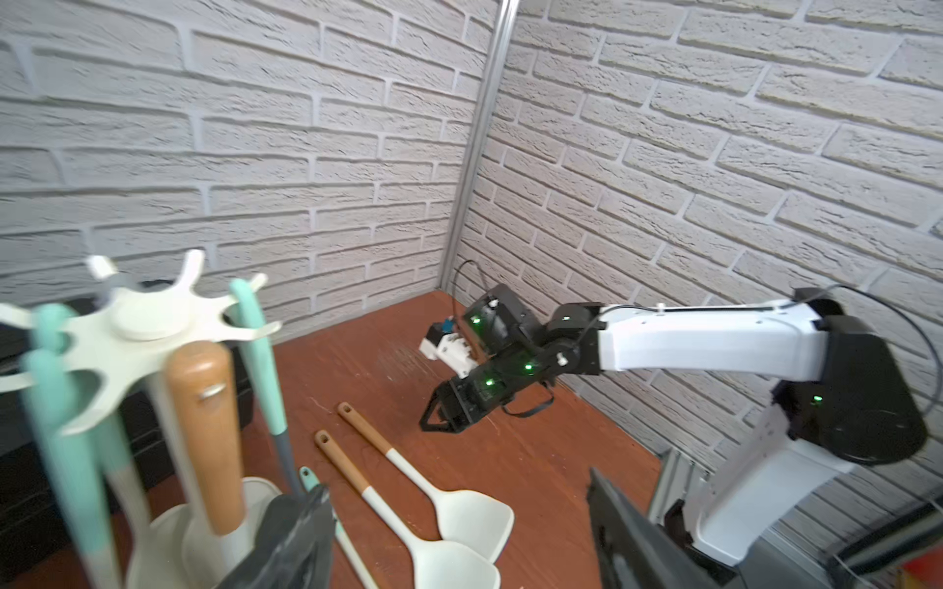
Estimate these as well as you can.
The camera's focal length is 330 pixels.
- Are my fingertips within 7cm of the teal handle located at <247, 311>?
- no
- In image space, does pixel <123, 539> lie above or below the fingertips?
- below
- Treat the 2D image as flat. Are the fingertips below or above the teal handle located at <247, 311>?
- below
